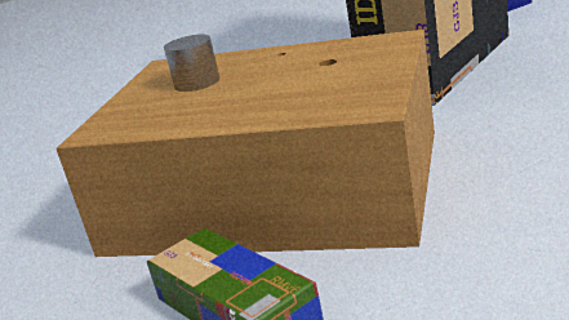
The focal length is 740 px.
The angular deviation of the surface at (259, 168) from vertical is 0 degrees.
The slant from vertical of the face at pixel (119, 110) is 90 degrees.
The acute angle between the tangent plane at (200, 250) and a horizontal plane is 0 degrees.
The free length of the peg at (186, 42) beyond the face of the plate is 2 cm.
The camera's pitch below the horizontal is 25 degrees.
